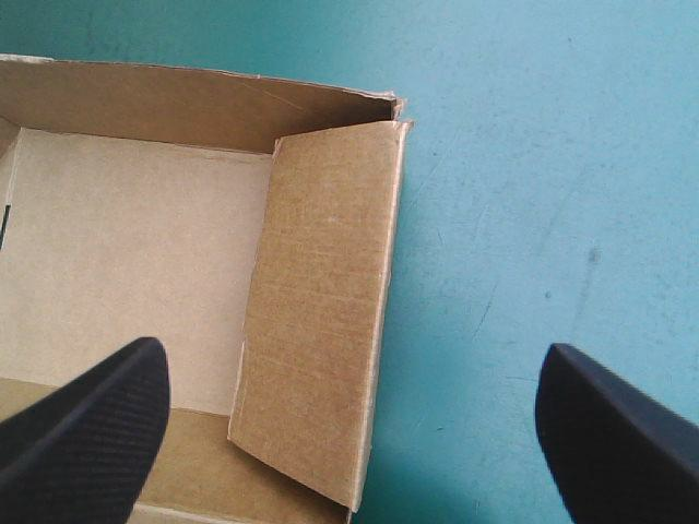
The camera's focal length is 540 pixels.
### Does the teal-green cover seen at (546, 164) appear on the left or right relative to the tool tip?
right

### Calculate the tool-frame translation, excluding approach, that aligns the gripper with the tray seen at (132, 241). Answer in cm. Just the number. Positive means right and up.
[-15.0, -6.2]

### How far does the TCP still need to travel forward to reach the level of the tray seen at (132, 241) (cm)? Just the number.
24.3

